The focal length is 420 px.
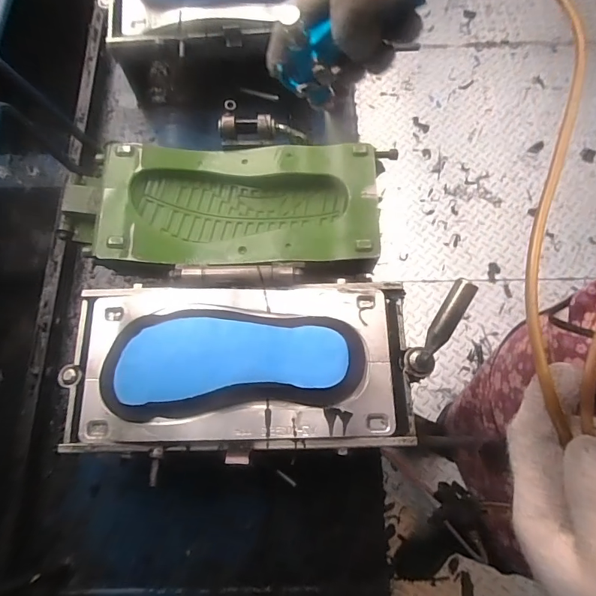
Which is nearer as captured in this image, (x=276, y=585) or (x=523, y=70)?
(x=276, y=585)

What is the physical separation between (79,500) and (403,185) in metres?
1.389

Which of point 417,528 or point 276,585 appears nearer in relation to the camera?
point 276,585

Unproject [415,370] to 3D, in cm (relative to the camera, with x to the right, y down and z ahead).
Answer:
(13.7, 8.4, 48.7)

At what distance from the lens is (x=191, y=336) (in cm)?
46.5

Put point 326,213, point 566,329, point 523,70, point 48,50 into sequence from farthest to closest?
1. point 523,70
2. point 48,50
3. point 326,213
4. point 566,329

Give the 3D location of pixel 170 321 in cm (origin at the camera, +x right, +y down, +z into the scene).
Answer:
(-14.4, 2.7, 47.3)

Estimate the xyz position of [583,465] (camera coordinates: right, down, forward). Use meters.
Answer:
(0.147, 0.086, 0.215)

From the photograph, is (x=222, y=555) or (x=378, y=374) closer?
(x=378, y=374)

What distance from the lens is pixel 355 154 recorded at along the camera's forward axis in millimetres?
562

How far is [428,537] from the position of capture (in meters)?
1.185

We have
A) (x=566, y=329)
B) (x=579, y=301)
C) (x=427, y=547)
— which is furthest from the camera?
(x=427, y=547)

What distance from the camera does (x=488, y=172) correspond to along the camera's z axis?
1.577m

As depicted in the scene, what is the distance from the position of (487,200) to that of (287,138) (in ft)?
3.897

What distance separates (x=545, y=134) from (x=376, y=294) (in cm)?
152.0

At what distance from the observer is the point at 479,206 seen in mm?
1523

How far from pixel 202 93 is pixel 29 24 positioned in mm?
865

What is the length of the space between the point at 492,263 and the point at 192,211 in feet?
3.880

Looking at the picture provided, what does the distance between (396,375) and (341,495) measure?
24.1 cm

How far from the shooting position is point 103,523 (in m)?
0.567

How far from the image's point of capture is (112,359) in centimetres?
48.5

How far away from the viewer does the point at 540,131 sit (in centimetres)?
161.4

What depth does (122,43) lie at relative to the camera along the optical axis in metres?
0.665
